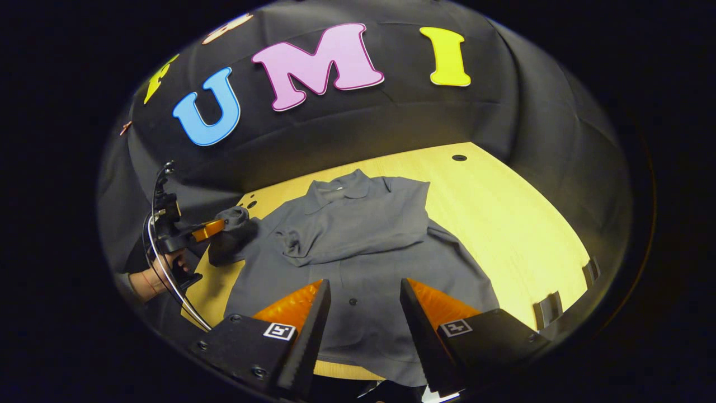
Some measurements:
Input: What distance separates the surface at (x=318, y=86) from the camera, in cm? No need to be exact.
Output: Around 42cm.
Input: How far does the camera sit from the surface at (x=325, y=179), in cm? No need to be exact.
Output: Roughly 66cm from the viewpoint.
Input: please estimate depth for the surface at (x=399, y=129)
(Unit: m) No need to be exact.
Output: 0.58m from the camera.
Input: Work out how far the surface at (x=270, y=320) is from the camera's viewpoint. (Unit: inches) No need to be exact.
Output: Looks like 3in.
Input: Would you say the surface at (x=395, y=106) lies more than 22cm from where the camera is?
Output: yes
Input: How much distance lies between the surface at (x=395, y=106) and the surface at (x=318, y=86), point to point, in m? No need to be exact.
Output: Estimated: 0.26m.
